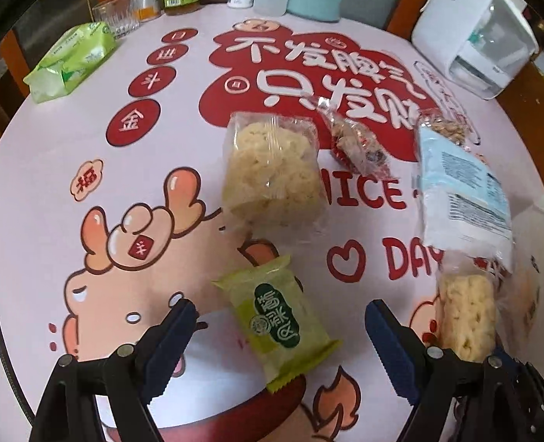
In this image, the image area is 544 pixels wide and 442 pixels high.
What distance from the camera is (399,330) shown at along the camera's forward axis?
0.077 meters

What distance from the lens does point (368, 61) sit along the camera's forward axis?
0.279 meters

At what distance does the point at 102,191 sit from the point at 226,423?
0.610ft

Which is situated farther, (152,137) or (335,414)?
(152,137)

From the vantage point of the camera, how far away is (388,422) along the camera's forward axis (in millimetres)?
109

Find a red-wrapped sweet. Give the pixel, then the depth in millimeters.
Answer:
[357,143], 149 millimeters

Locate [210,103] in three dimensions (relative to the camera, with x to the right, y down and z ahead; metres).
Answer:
(-0.057, -0.109, 0.196)

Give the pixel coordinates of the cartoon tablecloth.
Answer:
(48, 177)

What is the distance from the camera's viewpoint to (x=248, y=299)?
12.1 cm

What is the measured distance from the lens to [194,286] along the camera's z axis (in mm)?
135

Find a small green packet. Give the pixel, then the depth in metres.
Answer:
(277, 323), 0.116 metres

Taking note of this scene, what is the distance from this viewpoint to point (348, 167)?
0.605 ft

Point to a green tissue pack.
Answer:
(73, 60)

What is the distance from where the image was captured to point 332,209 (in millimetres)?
167

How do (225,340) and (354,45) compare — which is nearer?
(225,340)

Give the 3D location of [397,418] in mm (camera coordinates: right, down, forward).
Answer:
(93, 143, 111)

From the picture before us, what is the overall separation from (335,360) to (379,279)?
6.4 cm

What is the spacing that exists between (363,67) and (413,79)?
104 millimetres

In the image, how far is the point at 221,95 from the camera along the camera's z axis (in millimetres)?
202

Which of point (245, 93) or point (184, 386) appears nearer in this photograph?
point (184, 386)

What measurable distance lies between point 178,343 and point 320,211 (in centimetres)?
10.6
